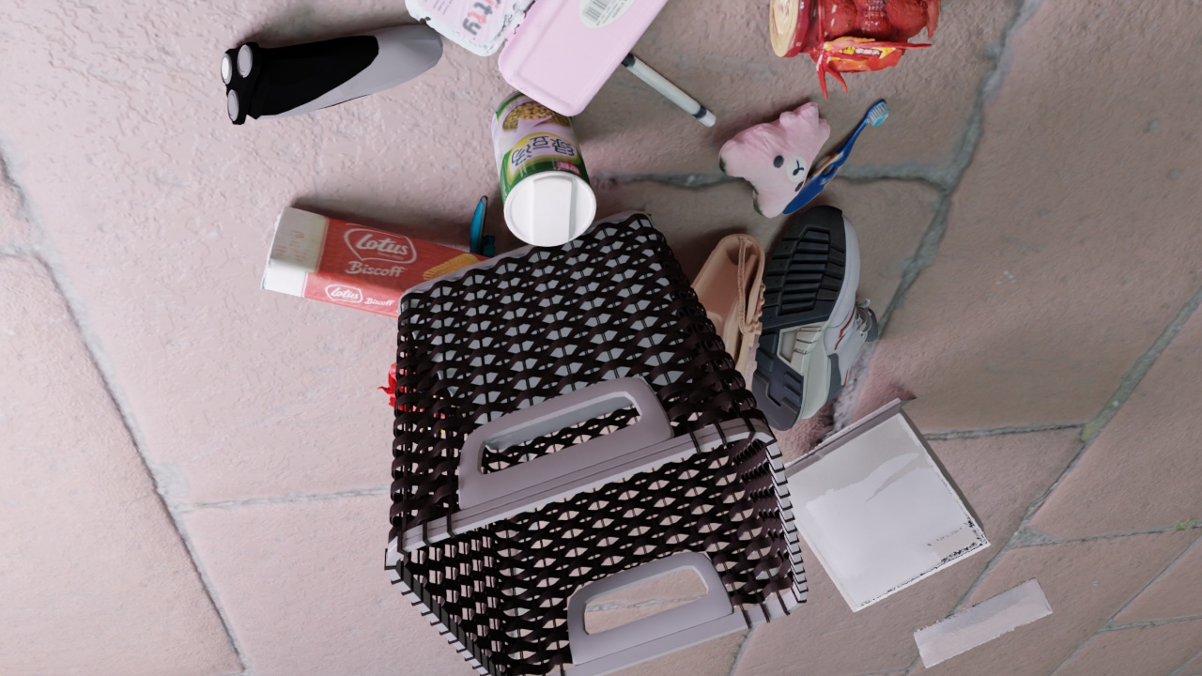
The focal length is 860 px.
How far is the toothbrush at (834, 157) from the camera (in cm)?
77.8
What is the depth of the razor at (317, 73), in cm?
61.5
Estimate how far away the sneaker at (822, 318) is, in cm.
87.9
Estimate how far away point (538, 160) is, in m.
0.630
